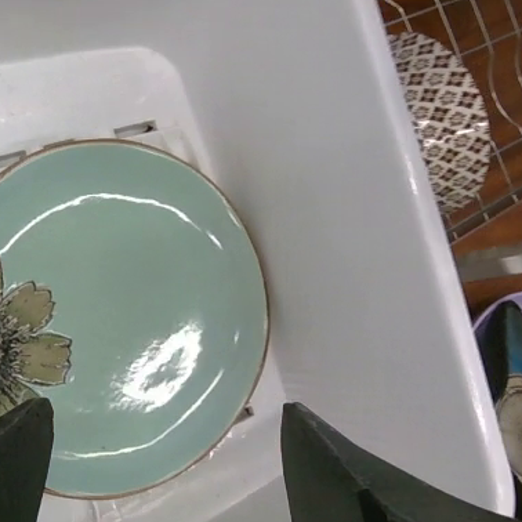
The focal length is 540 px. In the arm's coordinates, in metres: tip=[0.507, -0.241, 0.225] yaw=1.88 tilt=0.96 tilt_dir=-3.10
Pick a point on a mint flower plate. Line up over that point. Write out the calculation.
Mint flower plate: pixel (95, 281)
Spot straight below the gripper: (69, 382)
Offset right in the image ≈ 0.013 m
Offset up in the image ≈ 0.059 m
Image right, in the arm's axes = (cos(yaw), sin(yaw)) = (cos(1.88), sin(1.88)) = (-0.304, 0.953)
Image up, in the arm's axes = (-sin(yaw), cos(yaw)) = (-0.953, -0.304)
Move = offset right × image right + offset up × image up = 0.013 × (-0.304, 0.953) + 0.059 × (-0.953, -0.304) = (-0.060, -0.006) m
Goal = tip + move = (0.507, -0.241) + (-0.060, -0.006) = (0.447, -0.247) m
Length of the move = √((-0.060)² + (-0.006)²) = 0.060 m
Lined up already (within 0.02 m)? 0.060 ≥ 0.02, so no
